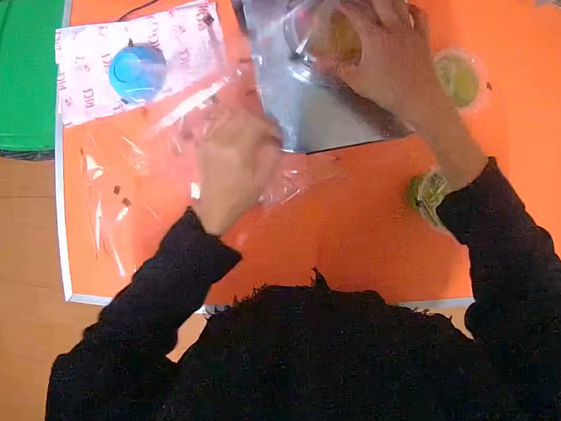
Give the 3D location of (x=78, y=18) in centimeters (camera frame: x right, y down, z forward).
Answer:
(-33.8, -31.6, 51.0)

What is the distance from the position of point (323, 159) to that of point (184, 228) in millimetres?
249

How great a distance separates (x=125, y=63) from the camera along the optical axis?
51.7 cm

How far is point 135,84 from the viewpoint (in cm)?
52.3

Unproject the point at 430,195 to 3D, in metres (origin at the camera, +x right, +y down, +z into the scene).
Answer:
(0.191, -0.018, 0.459)

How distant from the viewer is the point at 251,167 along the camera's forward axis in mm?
352

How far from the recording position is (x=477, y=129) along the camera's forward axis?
1.891 ft

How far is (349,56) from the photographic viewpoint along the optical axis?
323 mm

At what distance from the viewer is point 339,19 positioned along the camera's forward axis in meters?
0.322

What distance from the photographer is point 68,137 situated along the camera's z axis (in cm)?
52.9

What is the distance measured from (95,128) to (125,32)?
0.156m

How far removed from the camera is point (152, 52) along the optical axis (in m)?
0.520

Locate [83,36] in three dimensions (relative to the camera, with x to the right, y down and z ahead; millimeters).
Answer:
(-313, -271, 498)

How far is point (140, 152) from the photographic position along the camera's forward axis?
541 mm
